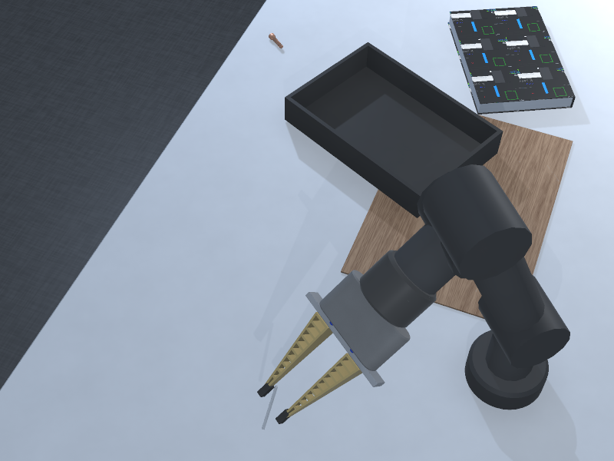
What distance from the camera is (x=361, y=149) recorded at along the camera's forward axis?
1.280m

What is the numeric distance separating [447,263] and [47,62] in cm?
185.5

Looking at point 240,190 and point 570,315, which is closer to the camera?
point 570,315

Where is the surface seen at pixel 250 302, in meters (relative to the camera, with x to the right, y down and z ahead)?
(-0.069, 0.087, 1.179)

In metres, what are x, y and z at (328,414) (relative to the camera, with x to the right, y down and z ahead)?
(0.024, 0.206, 1.087)

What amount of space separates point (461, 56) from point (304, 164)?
32.1 centimetres

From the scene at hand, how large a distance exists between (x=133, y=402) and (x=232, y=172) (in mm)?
363

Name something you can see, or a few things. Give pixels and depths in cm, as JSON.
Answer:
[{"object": "book", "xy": [510, 61], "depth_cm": 143.1}]

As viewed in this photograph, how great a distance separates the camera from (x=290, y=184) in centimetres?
130.0

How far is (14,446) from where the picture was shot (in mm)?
1055

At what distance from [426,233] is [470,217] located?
75 millimetres

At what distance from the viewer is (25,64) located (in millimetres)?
2484

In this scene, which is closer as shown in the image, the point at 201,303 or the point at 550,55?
the point at 201,303

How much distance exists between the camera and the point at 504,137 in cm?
135.9

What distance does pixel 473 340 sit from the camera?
1.152 meters

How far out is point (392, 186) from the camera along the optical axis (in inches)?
49.80

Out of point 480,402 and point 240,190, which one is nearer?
point 480,402

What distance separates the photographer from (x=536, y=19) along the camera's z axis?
4.894 ft
